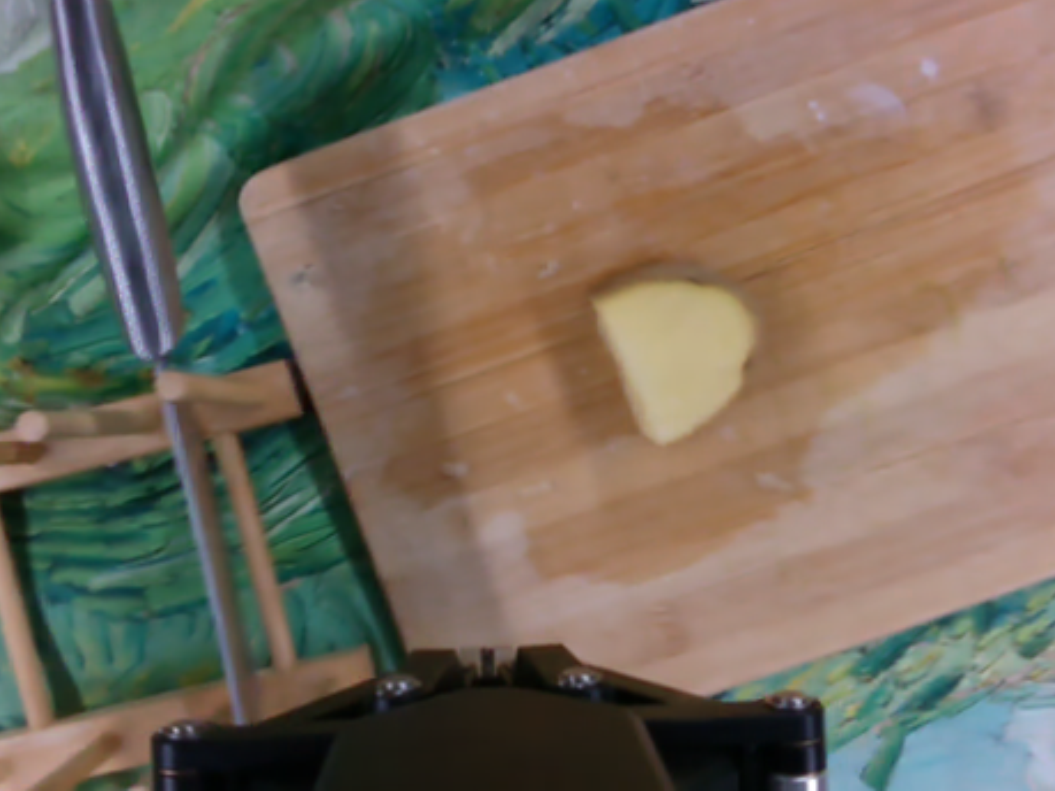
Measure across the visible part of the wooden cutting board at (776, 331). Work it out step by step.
Actual size: about 23.5 cm
Opposite edges: (668, 24), (883, 633)
Size in the image = sqrt((883 - 668)^2 + (633 - 24)^2) = 646 px
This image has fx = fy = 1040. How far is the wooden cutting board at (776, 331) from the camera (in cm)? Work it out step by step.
Depth = focal length * actual size / size in the image = 1040 * 23.5 / 646 = 37.8 cm
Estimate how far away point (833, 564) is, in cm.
37.9
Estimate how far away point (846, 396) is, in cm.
37.8
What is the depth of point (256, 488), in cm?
39.9
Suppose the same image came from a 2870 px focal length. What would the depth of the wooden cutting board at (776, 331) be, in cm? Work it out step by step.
Depth = focal length * actual size / size in the image = 2870 * 23.5 / 646 = 104.4 cm
